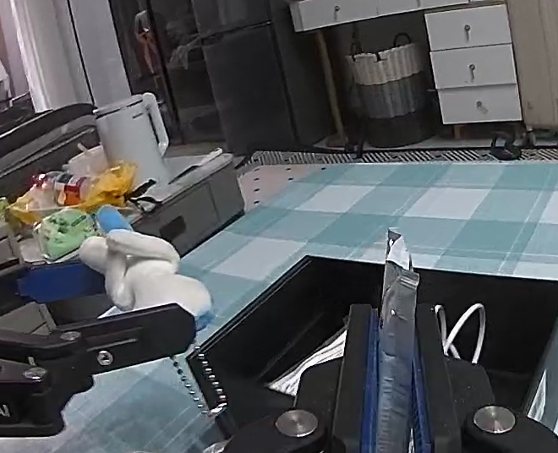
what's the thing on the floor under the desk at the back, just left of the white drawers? it's a woven basket with light and dark bands.
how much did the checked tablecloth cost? can't tell from the photo
Which is farther out, the spot at [552, 125] or the dark fridge near [244, 5]? dark fridge near [244, 5]
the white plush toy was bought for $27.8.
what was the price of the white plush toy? $27.8
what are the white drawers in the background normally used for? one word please storage
